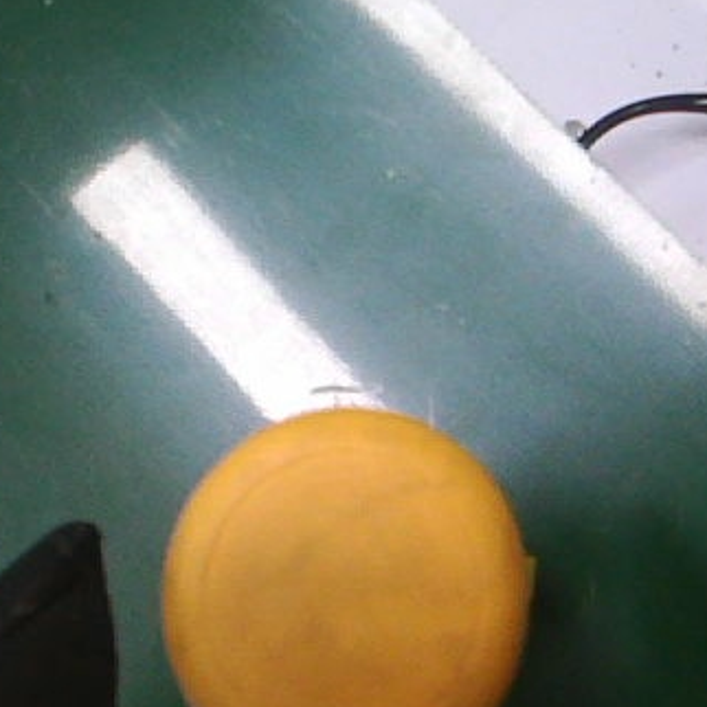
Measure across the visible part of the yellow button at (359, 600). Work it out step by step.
Actual size ≈ 4.0 cm
Endpoints: (163, 600), (528, 600)
Apparent size = 528 - 163 = 365 px
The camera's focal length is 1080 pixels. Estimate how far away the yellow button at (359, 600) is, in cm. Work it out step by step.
Depth = focal length · actual size / apparent size = 1080 · 4.0 / 365 = 11.8 cm
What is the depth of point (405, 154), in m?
0.199
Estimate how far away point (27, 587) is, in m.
0.098
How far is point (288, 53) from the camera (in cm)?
20.4
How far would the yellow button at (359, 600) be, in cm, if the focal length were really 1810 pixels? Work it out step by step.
Depth = focal length · actual size / apparent size = 1810 · 4.0 / 365 = 19.8 cm
